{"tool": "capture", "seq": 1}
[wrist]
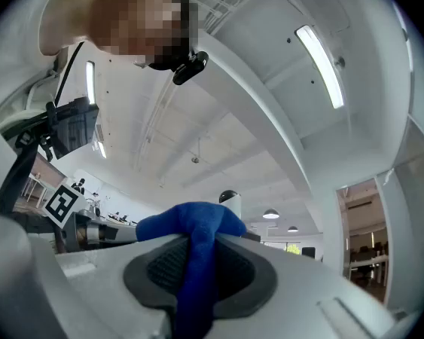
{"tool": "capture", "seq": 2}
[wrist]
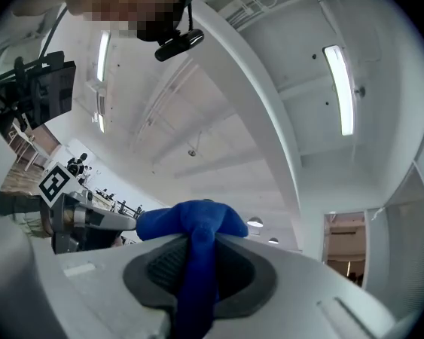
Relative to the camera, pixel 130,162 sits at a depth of 4.57m.
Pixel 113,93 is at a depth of 2.35m.
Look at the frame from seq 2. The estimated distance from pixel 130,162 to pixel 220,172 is 4.15m.
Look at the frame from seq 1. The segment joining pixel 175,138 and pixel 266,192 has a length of 3.62m.
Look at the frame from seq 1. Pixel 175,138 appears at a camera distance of 3.14m.
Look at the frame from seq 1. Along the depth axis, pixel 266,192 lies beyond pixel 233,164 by 0.60m.
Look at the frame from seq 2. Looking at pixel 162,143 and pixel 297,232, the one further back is pixel 162,143.
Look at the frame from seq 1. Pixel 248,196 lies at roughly 4.52m from the camera.
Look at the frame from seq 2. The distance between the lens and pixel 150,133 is 3.47m.
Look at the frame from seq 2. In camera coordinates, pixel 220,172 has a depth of 3.85m.
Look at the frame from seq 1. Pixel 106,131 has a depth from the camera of 2.98m.
